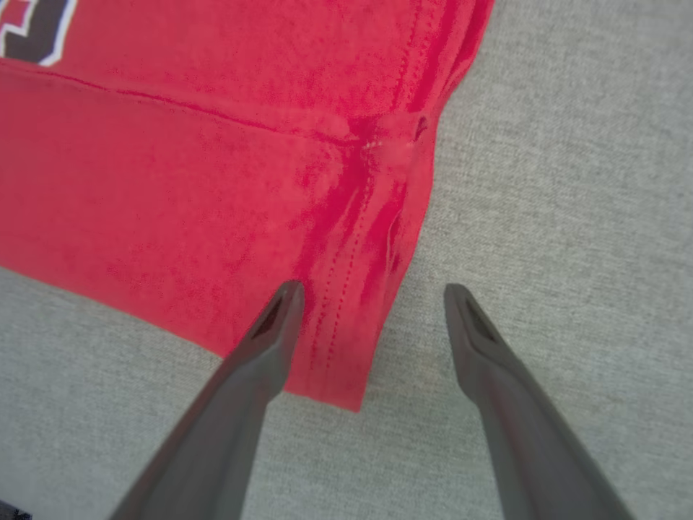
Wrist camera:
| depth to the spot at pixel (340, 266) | 120 millimetres |
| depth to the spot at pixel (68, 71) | 132 millimetres |
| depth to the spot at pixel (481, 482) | 128 millimetres |
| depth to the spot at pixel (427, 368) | 125 millimetres |
